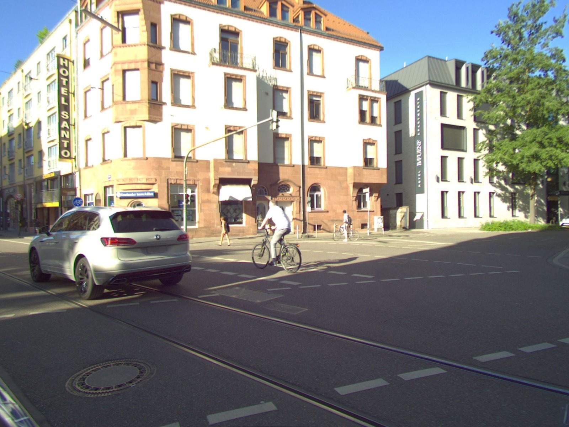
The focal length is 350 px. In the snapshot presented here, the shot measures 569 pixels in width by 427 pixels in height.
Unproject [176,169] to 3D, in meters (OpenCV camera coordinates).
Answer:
(-7.13, -2.78, 23.17)

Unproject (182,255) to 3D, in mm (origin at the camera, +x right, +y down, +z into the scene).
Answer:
(-1636, 655, 5638)

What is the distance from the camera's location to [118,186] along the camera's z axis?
22.8 meters

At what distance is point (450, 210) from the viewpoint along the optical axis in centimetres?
3471

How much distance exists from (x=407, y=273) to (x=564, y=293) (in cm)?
334

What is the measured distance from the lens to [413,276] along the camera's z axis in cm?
895

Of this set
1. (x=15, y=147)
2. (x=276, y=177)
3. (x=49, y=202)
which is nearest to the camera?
(x=276, y=177)

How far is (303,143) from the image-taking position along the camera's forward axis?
27.6 metres

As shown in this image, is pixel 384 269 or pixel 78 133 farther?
pixel 78 133

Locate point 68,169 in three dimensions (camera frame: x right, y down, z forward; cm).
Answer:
(-1731, -339, 2793)

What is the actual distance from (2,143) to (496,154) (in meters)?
54.8

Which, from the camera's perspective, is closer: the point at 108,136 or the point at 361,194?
the point at 108,136

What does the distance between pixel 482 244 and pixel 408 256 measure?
887 centimetres

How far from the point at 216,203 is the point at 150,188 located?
4367mm

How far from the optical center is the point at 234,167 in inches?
952

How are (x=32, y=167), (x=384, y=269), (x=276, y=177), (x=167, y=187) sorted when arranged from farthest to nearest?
(x=32, y=167) → (x=276, y=177) → (x=167, y=187) → (x=384, y=269)

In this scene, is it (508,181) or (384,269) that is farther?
(508,181)

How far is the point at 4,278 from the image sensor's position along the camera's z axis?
9071mm

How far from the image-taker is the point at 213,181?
77.4 feet

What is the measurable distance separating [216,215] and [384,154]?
49.9 feet

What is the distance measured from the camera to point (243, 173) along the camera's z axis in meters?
24.5

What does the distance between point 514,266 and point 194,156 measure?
1896cm

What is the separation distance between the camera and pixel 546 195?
42.0m
